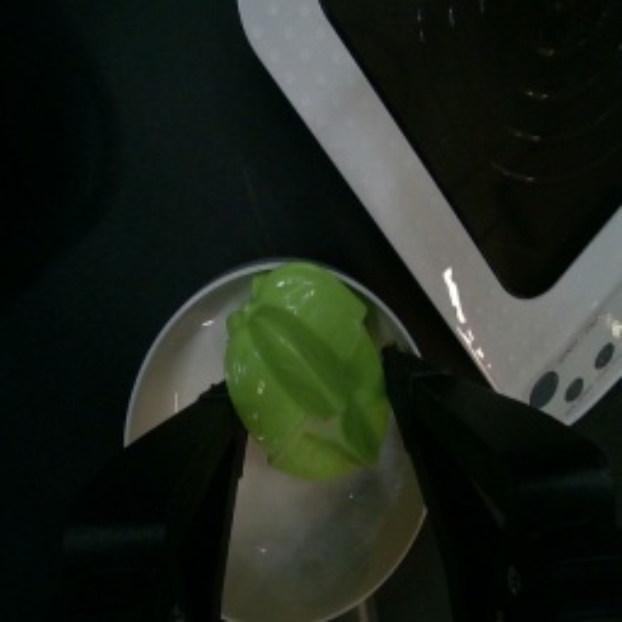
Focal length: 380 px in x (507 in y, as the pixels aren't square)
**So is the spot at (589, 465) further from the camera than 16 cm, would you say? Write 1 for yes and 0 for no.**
0

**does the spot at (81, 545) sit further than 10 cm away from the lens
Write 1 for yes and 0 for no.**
0

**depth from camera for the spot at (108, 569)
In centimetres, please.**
6.9 cm

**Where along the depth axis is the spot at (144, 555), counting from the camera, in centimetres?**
6.9 cm

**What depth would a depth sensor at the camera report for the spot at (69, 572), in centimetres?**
6.9 cm

